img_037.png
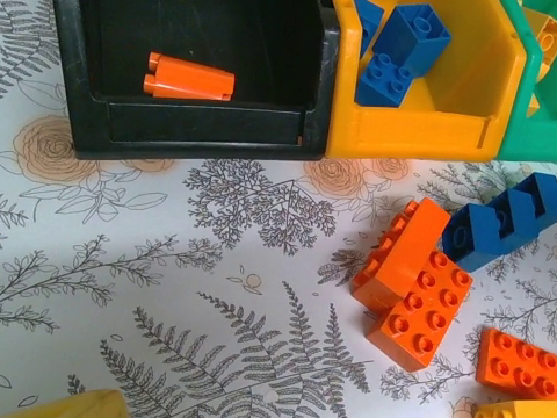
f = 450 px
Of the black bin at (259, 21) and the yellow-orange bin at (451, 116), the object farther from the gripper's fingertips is the black bin.
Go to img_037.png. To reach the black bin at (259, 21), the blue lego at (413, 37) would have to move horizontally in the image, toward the left.
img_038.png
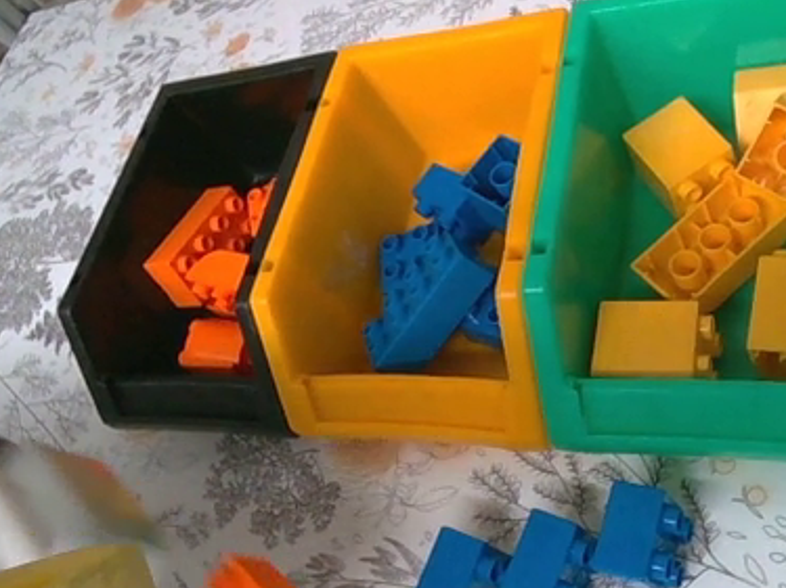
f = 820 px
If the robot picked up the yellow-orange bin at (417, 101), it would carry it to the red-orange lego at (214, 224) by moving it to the left in the frame.
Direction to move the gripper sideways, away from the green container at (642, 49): left.
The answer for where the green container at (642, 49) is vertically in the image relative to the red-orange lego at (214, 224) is up.
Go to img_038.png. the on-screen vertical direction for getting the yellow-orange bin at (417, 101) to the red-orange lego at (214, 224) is down
